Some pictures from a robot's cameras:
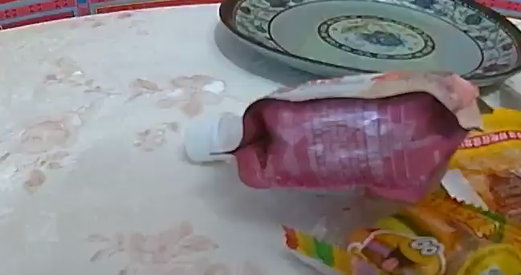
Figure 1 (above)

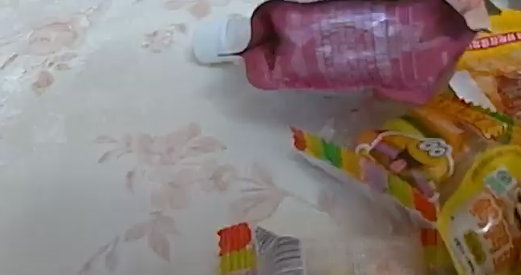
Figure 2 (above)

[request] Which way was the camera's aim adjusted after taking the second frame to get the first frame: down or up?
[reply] Up.
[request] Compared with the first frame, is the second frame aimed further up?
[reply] No.
